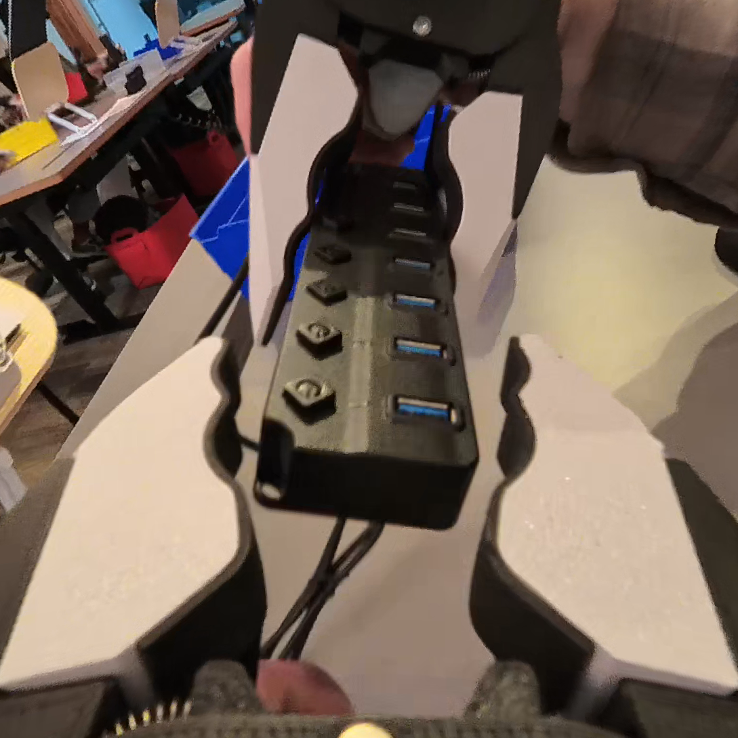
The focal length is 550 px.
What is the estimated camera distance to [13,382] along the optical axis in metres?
0.296

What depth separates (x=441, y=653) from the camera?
10.74 inches

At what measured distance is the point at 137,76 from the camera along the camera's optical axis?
9.054 ft

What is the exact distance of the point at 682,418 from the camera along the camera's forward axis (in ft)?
1.051

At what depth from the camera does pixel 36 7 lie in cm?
220.8

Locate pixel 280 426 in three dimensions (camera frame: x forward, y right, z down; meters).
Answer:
(0.110, -0.018, 0.012)

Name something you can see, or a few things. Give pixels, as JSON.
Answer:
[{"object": "blue bin", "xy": [226, 219]}]

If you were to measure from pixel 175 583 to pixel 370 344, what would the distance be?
3.02 inches

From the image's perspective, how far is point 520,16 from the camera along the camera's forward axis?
18.1 cm

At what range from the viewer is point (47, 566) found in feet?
0.231

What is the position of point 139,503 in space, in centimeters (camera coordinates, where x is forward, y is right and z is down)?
(8.0, -3.4, 2.0)

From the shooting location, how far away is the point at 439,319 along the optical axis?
0.481ft
